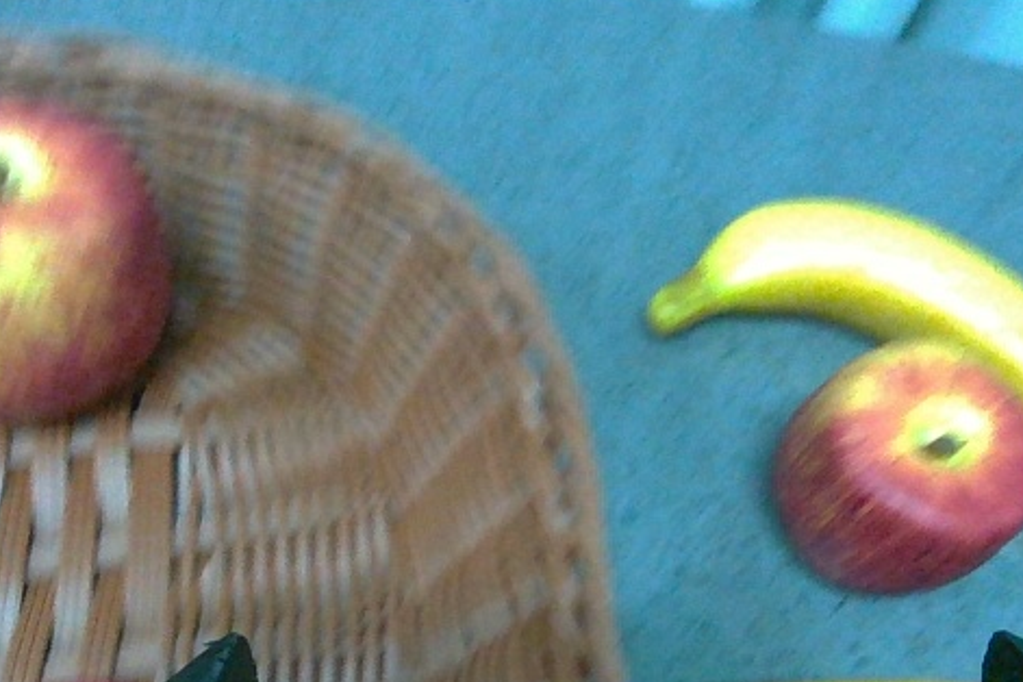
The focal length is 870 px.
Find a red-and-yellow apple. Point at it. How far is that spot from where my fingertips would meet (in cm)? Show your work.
Where the fingertips would meet: pixel (603, 649), depth ≈ 10.2 cm
Red-and-yellow apple: pixel (3, 263), depth ≈ 18.3 cm
Forward = object depth − fingertip depth = 18.3 − 10.2 = 8.1 cm
Right of the fingertips ≈ -12.0 cm
Down from the fingertips ≈ -6.5 cm
Distance = √(forward² + right² + down²) = √(8.1² + (-12.0)² + (-6.5)²) = 15.9 cm
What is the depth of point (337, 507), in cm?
23.6
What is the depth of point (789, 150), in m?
0.39
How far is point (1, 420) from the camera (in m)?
0.23
